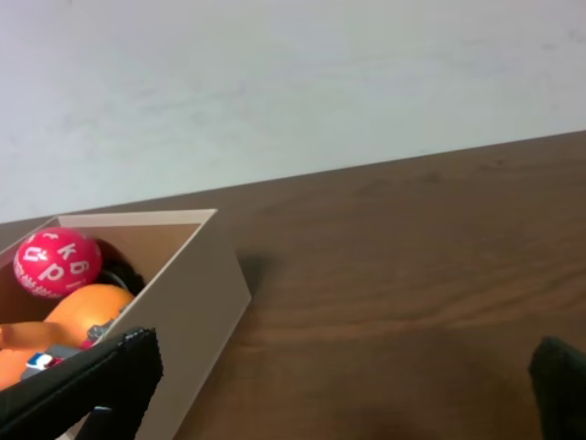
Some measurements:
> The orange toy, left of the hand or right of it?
left
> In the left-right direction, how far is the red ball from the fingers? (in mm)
245 mm left
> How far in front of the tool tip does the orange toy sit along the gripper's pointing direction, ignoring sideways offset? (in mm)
191 mm
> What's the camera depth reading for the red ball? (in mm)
338 mm
